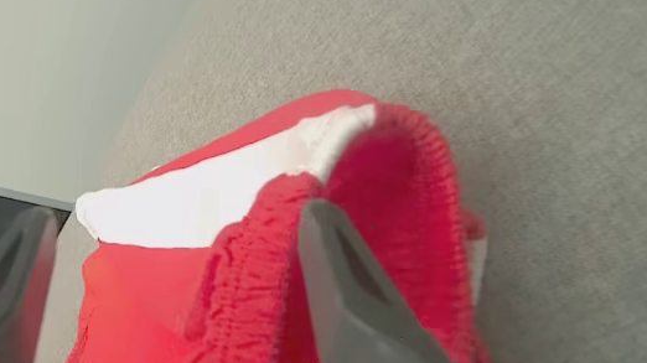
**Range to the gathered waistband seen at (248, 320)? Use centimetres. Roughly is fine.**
13

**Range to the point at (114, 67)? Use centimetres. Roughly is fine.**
76

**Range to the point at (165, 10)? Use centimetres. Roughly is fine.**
72

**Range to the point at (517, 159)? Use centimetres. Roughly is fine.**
18

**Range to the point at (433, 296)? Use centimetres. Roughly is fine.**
14

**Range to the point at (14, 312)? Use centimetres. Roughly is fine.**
8

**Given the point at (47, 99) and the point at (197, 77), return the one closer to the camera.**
point at (197, 77)

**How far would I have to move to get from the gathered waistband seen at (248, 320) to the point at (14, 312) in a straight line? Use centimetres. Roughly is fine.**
6

